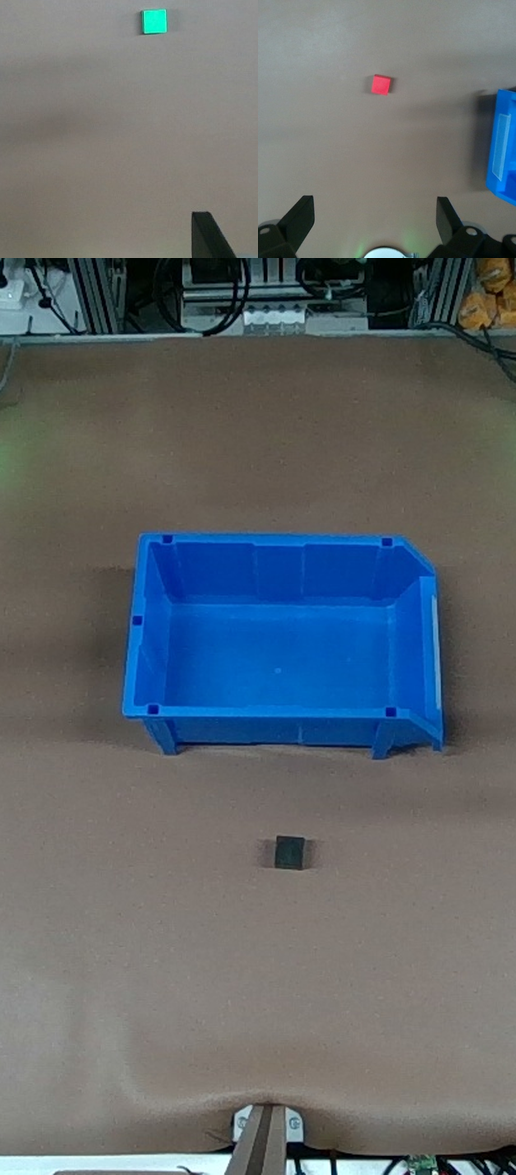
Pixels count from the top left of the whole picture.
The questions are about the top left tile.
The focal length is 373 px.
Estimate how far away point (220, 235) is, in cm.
12.9
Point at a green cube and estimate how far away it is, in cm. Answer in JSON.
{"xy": [154, 21], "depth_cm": 58.2}
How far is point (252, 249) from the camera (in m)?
0.71
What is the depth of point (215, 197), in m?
0.68
